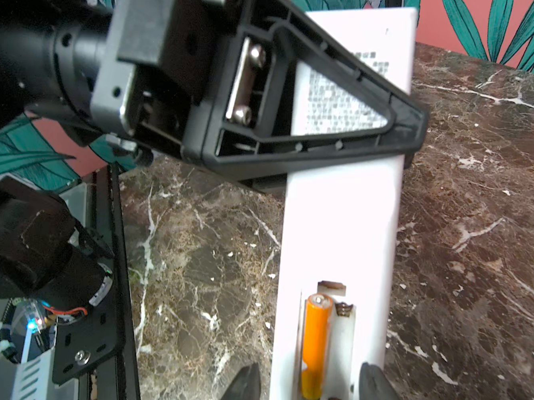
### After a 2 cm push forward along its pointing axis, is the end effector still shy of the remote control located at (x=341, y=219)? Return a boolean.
true

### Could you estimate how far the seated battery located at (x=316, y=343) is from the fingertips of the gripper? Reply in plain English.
The distance from the fingertips to the seated battery located at (x=316, y=343) is 0.6 in.

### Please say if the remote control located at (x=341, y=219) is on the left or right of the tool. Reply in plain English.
Relative to the end effector, the remote control located at (x=341, y=219) falls on the right.

